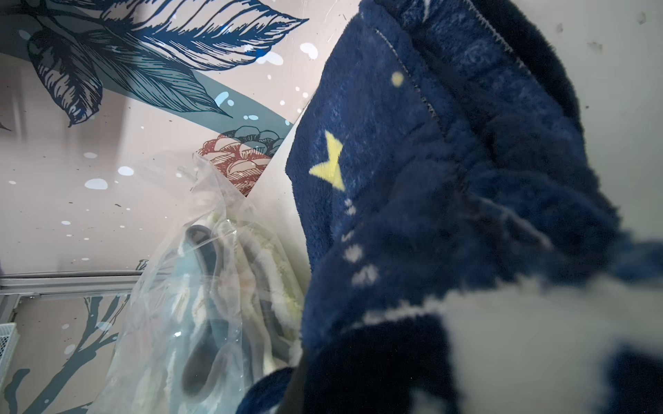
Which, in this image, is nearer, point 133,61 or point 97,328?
point 133,61

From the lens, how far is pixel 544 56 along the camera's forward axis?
0.139m

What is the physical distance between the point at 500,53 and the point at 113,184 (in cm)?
60.9

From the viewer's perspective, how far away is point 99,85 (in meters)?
0.322

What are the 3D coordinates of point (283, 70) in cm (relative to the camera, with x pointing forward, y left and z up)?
(36.8, 7.8, 19.9)

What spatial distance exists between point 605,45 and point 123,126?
0.549 meters

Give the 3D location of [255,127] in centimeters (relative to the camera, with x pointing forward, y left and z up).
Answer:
(43.0, 14.3, 13.3)

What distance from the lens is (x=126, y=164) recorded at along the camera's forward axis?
42.1 centimetres

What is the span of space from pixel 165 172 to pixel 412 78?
0.486 m

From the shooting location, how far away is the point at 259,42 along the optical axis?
33.4 centimetres

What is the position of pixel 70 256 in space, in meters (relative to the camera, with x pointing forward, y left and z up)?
(0.549, 0.621, -0.114)

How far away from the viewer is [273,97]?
15.55 inches

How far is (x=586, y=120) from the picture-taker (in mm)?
133

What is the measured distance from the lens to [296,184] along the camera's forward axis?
277mm

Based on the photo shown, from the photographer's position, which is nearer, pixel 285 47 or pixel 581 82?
pixel 581 82

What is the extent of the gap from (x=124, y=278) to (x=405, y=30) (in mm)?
861

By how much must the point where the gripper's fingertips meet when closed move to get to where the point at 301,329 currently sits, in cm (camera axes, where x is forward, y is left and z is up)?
(0.7, 1.4, -0.1)

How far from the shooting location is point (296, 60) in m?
0.361

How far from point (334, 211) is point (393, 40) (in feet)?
0.445

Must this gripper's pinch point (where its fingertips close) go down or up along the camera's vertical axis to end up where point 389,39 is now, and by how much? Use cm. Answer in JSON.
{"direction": "up", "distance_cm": 17.0}

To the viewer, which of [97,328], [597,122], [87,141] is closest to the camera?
[597,122]

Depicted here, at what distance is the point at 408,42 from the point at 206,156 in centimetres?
41.5

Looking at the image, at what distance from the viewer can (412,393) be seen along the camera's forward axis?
0.062m

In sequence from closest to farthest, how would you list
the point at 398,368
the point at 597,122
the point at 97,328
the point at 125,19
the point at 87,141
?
the point at 398,368, the point at 597,122, the point at 125,19, the point at 87,141, the point at 97,328

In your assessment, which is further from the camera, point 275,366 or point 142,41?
point 142,41

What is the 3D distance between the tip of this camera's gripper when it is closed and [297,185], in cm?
19.8

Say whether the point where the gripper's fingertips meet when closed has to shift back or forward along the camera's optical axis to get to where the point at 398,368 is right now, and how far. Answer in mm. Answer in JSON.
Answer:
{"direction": "back", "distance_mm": 26}
